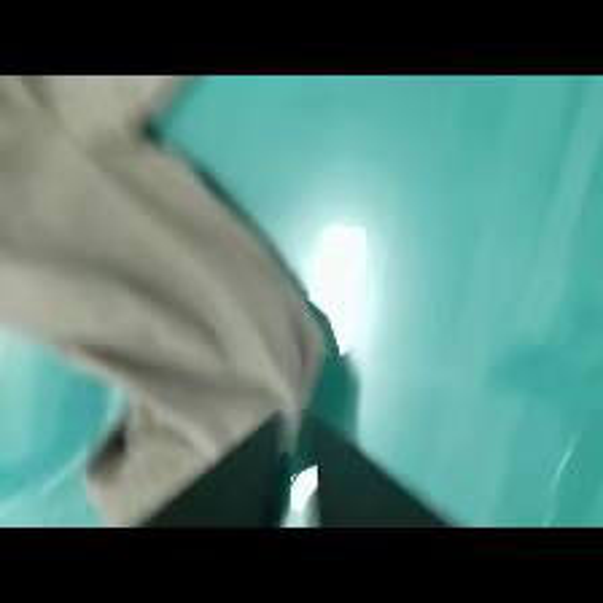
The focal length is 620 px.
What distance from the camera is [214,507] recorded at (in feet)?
0.362

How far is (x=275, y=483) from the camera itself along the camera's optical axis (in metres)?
0.133

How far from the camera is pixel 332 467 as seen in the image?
137 millimetres

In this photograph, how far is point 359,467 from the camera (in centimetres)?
13.1

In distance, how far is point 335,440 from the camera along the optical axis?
0.146m

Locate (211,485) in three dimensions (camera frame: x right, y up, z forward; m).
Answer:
(-0.010, -0.029, 0.119)

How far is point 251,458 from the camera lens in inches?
5.24

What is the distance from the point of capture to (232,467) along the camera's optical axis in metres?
0.128

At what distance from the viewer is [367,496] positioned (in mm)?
117

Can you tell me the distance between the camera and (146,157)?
1.234 feet
